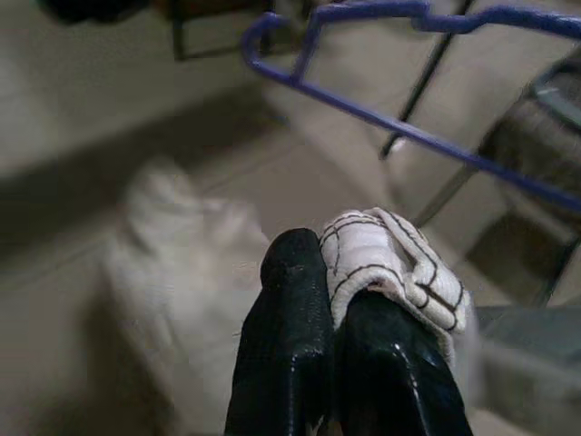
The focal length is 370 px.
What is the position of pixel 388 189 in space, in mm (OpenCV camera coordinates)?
(265, -86, 1013)

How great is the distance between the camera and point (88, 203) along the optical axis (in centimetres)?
86.0

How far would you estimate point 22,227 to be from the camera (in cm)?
83.7

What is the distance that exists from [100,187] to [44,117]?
0.810 ft

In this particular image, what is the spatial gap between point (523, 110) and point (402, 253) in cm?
73.4

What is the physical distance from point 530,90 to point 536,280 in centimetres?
51.1

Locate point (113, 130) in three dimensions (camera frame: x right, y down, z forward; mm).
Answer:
(-449, -230, 940)

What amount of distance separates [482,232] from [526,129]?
392 millimetres

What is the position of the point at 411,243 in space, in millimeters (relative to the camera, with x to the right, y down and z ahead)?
(26, 5, 79)

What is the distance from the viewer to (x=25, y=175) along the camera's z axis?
86.1 centimetres

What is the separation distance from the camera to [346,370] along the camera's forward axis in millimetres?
62

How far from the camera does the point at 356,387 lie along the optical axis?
2.37 inches

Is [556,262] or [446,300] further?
[556,262]

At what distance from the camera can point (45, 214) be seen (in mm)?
846

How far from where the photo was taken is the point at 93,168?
2.908 feet

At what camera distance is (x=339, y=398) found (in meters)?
0.063

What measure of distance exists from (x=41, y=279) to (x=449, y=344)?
0.947 meters

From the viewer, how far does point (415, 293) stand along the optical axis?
0.067 meters

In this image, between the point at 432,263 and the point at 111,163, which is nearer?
the point at 432,263

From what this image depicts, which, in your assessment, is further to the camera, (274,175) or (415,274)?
(274,175)

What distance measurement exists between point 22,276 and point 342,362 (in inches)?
37.92
